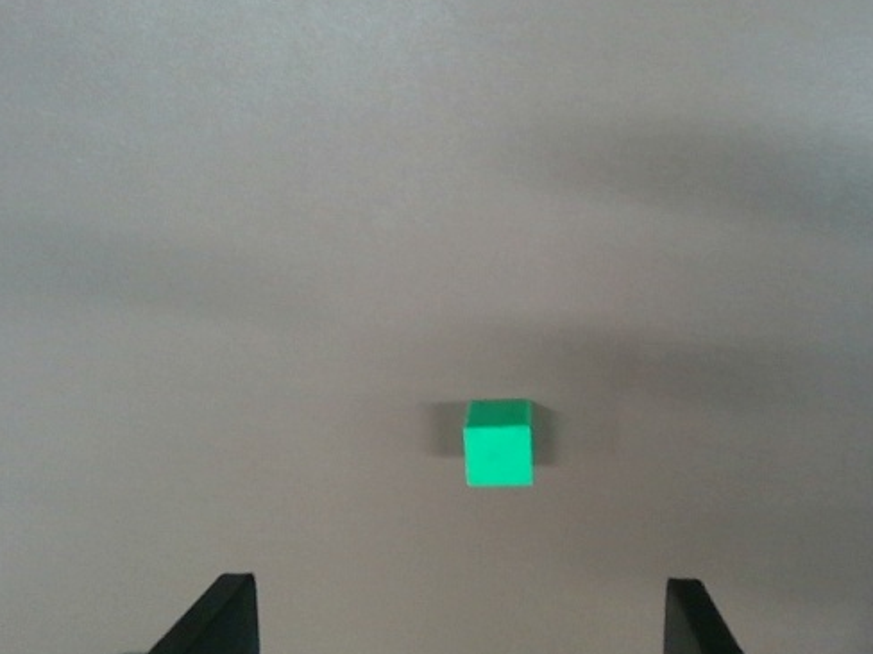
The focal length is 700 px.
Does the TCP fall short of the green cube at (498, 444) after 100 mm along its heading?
yep

